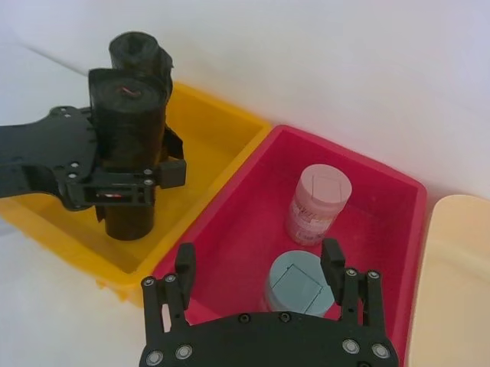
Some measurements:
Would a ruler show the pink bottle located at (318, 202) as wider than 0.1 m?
no
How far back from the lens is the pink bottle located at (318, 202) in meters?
roughly 0.276 m
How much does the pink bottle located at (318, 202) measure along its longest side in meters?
roughly 0.090 m
